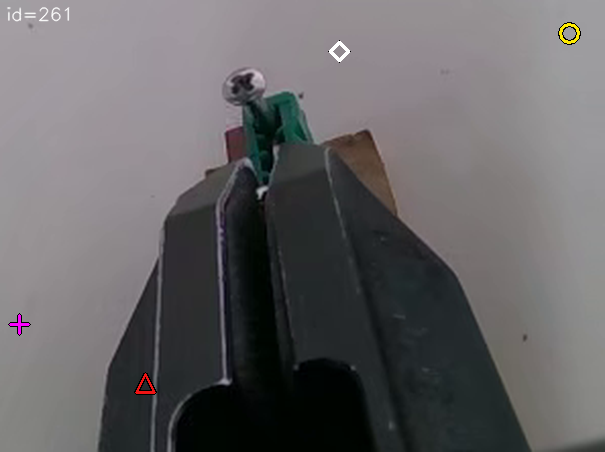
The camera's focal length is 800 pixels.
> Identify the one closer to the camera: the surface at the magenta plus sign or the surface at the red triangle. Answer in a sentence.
The nearer to the camera, of the surface at the magenta plus sign and the surface at the red triangle, is the surface at the red triangle.
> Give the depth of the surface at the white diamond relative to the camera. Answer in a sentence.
The range from the camera to the surface at the white diamond is 14.1 centimetres.
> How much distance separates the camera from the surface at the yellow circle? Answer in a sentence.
The surface at the yellow circle has a depth from the camera of 14.1 centimetres.
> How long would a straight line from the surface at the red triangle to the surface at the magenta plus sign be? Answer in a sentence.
The surface at the red triangle and the surface at the magenta plus sign are 6.4 centimetres apart.
